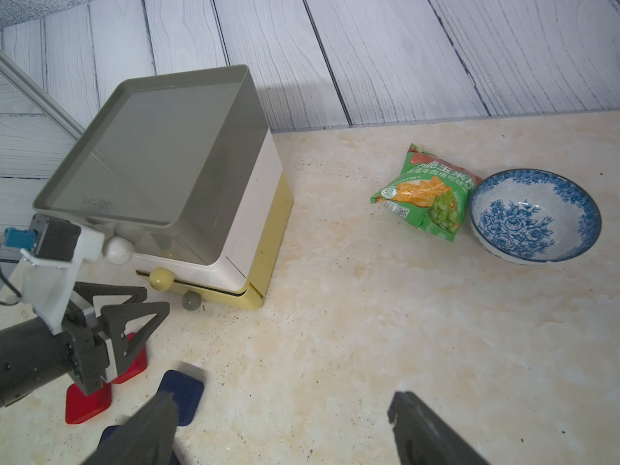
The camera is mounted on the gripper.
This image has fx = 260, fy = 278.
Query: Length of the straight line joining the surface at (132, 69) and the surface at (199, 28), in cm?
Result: 18.6 centimetres
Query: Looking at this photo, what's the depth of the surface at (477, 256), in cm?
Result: 36.1 centimetres
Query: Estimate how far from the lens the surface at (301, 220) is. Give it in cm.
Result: 43.7 centimetres
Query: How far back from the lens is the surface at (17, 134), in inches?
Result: 22.6 inches
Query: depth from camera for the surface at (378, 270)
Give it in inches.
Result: 14.8 inches
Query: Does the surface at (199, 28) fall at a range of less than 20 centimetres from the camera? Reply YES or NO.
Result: NO
